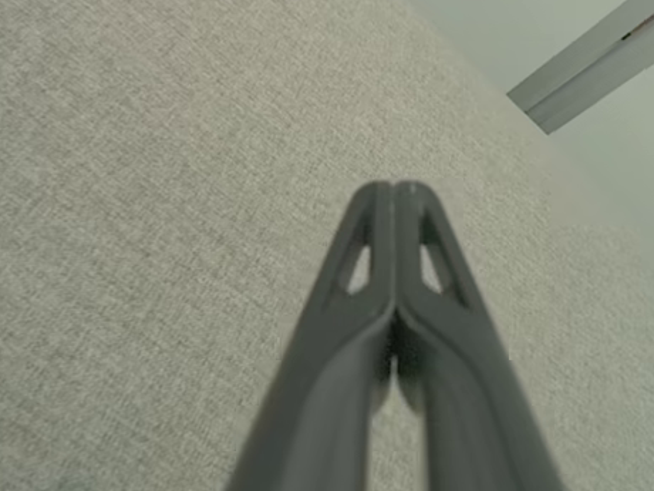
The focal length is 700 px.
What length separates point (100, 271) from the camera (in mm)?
188

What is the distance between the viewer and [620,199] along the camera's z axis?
2.707ft

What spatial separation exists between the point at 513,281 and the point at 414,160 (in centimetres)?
7.0

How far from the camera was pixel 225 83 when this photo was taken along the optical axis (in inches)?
9.94

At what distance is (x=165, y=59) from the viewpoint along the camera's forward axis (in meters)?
0.240

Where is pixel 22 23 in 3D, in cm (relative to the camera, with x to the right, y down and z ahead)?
(-9.3, -6.8, 21.0)

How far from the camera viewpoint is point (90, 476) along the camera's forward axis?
166 millimetres

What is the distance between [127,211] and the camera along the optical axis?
0.201m

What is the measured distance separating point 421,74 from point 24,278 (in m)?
0.244

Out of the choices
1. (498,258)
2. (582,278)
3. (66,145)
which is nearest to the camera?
(66,145)

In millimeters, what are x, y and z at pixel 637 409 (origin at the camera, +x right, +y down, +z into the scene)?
(147, 77, 327)

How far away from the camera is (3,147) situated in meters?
0.188

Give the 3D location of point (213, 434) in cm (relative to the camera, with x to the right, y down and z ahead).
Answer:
(-2.9, 4.8, 18.8)

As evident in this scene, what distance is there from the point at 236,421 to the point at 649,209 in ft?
2.503

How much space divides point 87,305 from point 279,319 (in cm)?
5.8

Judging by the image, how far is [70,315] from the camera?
17.8 centimetres

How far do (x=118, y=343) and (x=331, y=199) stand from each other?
10.2cm

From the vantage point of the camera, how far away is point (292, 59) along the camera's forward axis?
28.6 cm

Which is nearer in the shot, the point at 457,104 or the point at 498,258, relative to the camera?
the point at 498,258

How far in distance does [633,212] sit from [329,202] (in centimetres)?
69.1

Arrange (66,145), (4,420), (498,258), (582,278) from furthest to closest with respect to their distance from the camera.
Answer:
(582,278), (498,258), (66,145), (4,420)
